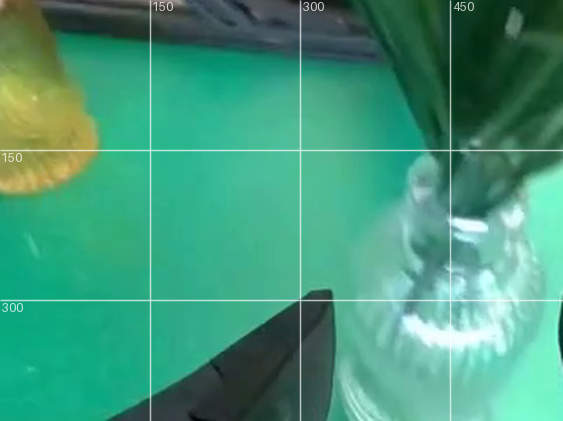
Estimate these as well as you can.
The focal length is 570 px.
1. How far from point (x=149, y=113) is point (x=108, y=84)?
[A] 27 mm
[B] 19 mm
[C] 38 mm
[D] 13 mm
[C] 38 mm
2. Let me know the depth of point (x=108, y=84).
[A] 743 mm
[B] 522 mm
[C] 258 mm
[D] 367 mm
[D] 367 mm
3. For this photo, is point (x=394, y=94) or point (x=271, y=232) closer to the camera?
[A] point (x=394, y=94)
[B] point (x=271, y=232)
[B] point (x=271, y=232)
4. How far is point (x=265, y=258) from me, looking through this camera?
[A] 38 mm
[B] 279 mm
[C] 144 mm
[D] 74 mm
[B] 279 mm
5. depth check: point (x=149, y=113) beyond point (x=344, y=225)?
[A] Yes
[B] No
[A] Yes
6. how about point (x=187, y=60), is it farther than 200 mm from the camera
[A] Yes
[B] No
[A] Yes
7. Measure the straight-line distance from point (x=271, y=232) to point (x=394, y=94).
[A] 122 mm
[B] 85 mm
[A] 122 mm
